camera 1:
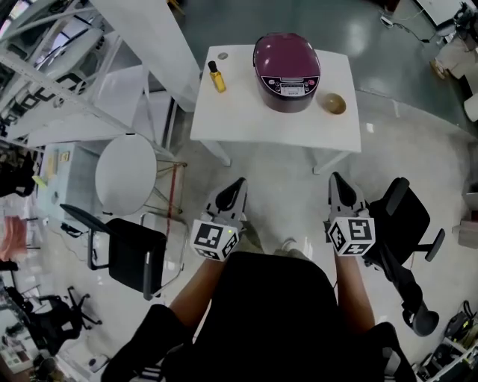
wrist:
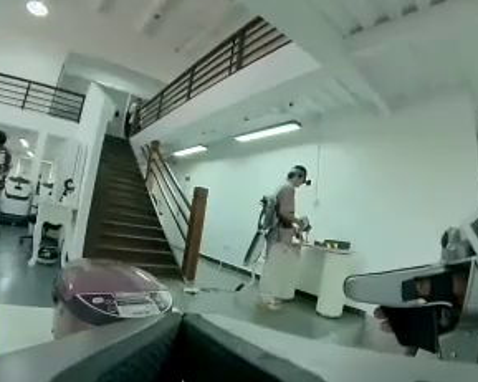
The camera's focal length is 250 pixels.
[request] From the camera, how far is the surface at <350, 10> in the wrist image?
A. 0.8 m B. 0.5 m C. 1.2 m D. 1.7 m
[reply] D
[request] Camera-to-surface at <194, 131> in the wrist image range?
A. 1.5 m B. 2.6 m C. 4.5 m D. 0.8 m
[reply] C
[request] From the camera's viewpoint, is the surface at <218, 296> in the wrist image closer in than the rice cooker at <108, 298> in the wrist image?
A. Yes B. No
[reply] B
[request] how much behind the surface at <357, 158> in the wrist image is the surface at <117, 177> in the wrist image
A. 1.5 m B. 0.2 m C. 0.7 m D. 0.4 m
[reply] A
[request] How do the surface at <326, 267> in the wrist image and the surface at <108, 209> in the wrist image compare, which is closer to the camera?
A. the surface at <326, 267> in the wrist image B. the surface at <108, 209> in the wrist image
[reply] A
